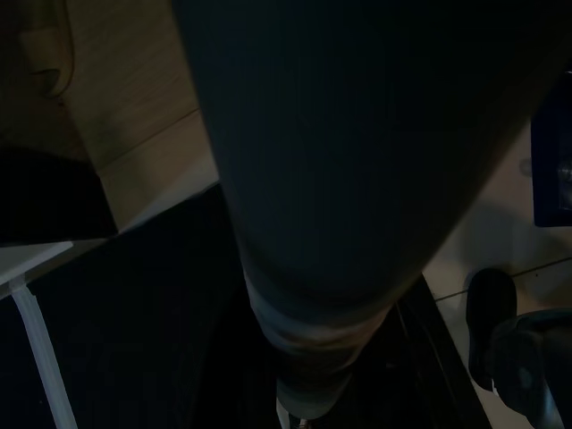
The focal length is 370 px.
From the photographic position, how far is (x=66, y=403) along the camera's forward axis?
858 mm

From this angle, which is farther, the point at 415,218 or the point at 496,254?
the point at 496,254

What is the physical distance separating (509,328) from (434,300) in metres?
0.301

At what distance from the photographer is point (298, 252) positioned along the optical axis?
0.176 feet

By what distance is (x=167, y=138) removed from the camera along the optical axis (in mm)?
784

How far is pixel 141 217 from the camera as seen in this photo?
2.634 feet

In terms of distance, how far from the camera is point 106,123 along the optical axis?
2.746 ft

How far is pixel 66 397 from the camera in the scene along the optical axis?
85.9 centimetres

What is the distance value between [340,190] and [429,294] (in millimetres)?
654

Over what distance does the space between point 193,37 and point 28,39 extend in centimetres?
106.2

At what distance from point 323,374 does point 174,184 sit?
29.77 inches

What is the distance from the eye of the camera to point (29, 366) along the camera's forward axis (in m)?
0.896

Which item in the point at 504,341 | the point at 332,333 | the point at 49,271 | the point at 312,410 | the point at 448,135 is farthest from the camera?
the point at 49,271

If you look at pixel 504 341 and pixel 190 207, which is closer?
pixel 504 341

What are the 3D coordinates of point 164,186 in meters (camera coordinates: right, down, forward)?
(-0.267, -0.066, 0.785)

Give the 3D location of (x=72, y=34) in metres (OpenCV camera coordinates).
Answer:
(-0.519, -0.445, 0.868)

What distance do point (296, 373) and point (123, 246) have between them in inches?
32.80

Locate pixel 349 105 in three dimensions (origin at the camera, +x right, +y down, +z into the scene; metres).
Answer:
(0.007, -0.012, 0.040)

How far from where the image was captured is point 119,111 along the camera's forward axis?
82.6cm

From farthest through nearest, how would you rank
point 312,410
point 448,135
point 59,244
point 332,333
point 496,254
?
point 59,244
point 496,254
point 312,410
point 332,333
point 448,135

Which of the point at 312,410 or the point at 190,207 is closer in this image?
the point at 312,410

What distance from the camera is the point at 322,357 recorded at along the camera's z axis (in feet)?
0.212

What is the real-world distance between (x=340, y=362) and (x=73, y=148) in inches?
38.39
